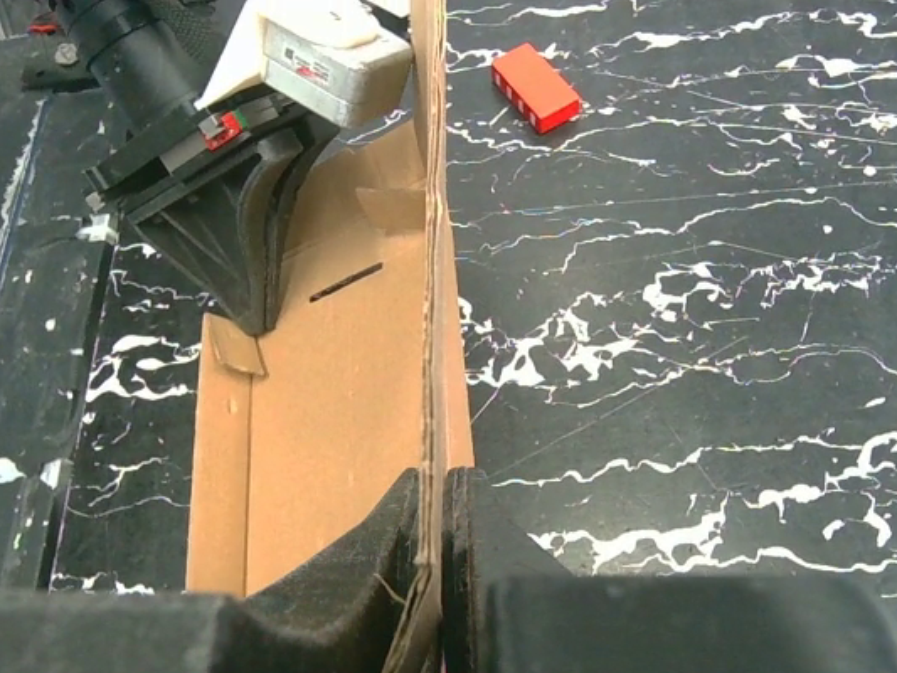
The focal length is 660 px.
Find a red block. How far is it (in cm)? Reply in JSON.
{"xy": [525, 74], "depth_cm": 40.3}
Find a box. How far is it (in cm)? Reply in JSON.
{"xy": [312, 409], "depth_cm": 31.9}
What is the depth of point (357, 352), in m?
0.321
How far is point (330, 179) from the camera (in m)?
0.348
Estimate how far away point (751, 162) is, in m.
0.380
